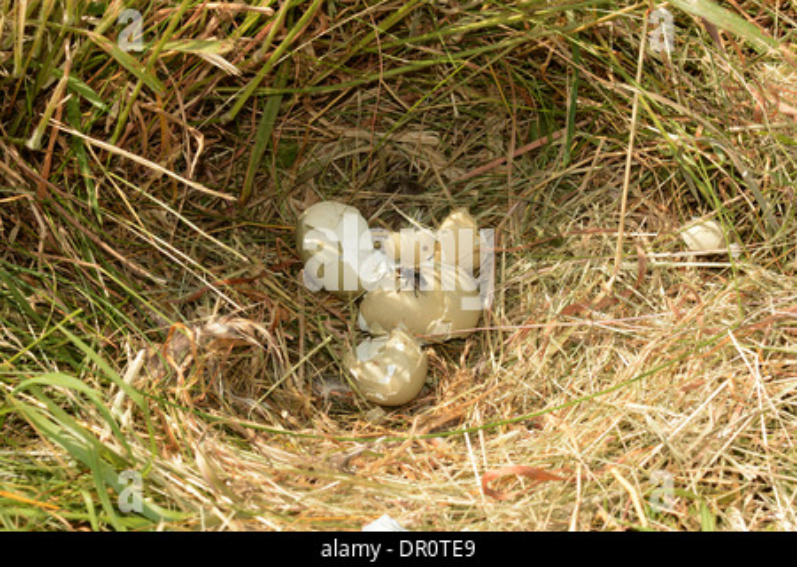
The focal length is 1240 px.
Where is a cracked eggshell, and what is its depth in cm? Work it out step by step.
Position in the image: (424, 303)
Opposite edges: (360, 312), (480, 298)
Apparent size = √((480 - 360)² + (312 - 298)²) = 121 px
Real size ≈ 5.7 cm
Depth = focal length × real size / apparent size = 1240 × 5.7 / 121 = 58.4 cm
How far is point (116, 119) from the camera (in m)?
0.562
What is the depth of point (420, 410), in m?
0.591
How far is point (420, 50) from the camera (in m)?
0.611
